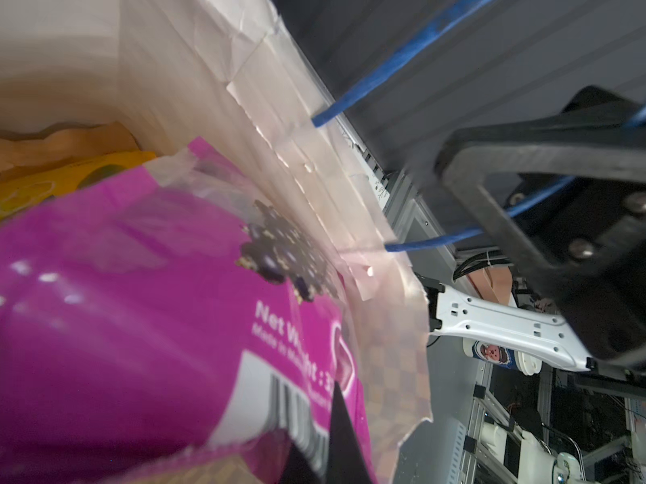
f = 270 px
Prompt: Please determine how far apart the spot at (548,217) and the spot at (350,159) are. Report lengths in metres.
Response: Measured point to point, the spot at (548,217) and the spot at (350,159) are 0.093 m apart.

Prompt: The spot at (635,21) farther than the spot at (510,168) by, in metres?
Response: The camera's distance to the spot at (635,21) is greater than its distance to the spot at (510,168) by 0.223 m.

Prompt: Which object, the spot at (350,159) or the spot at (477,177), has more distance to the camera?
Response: Looking at the spot at (350,159) and the spot at (477,177), the one further back is the spot at (350,159).

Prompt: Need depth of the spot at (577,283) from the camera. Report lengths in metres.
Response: The spot at (577,283) lies at roughly 0.109 m from the camera.

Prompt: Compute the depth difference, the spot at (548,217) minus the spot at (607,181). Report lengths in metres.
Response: The range offset of the spot at (548,217) beyond the spot at (607,181) is 0.021 m.

